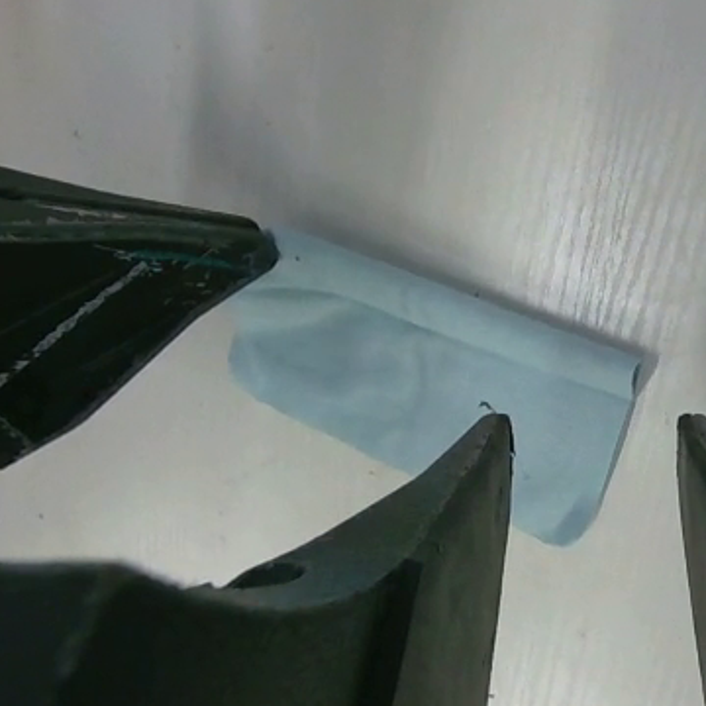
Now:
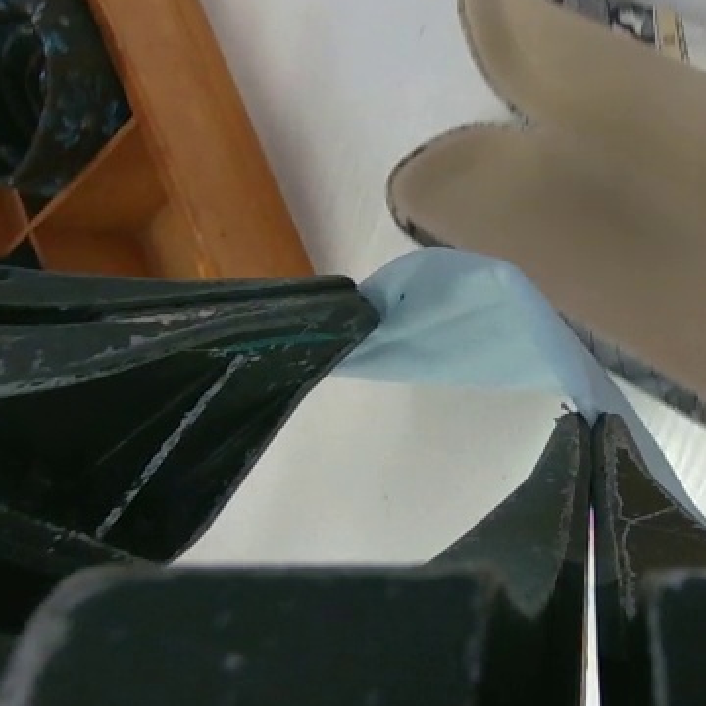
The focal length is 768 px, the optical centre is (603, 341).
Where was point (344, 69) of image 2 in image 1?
out of view
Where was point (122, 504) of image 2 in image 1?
moved
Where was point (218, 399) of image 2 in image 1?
moved
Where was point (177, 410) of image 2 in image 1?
moved
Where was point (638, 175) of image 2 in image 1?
out of view
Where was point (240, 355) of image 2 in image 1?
moved
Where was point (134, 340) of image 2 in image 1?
moved
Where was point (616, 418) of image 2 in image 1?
on the gripper
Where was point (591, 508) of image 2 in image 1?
on the gripper
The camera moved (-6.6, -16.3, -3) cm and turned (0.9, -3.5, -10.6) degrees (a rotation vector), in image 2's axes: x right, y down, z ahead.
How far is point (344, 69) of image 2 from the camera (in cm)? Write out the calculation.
In image 1: out of view, so can't triangulate
Depth ≈ 29.7 cm
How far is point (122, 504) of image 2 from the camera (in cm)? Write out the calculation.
In image 1: it moved, so can't triangulate
Depth ≈ 16.6 cm
